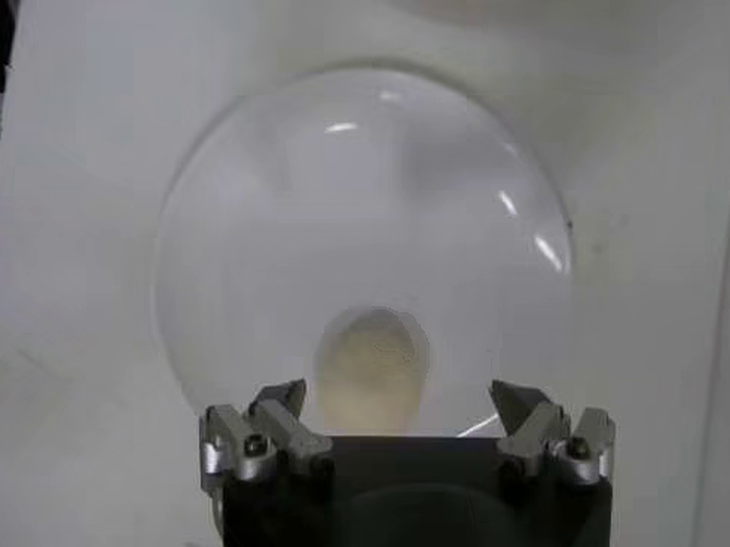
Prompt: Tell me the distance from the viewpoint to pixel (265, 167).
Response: 0.364 m.

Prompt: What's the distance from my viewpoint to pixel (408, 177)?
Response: 0.373 m.

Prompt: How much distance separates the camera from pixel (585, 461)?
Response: 0.143 m.

